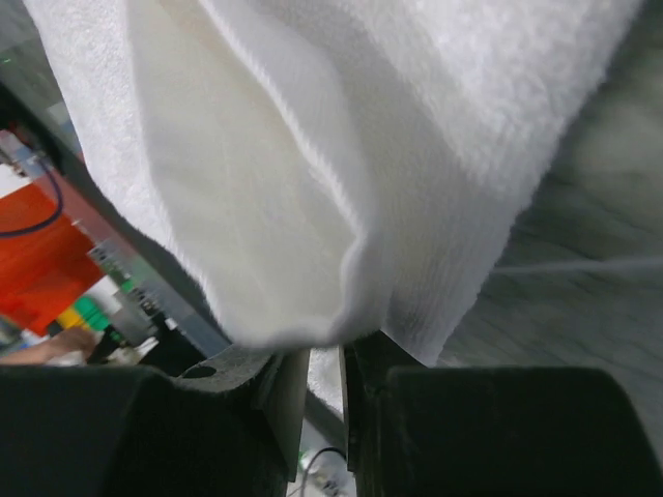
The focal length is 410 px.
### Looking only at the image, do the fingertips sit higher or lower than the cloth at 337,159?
lower

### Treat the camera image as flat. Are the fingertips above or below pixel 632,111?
below

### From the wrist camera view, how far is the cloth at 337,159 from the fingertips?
about 7.3 cm

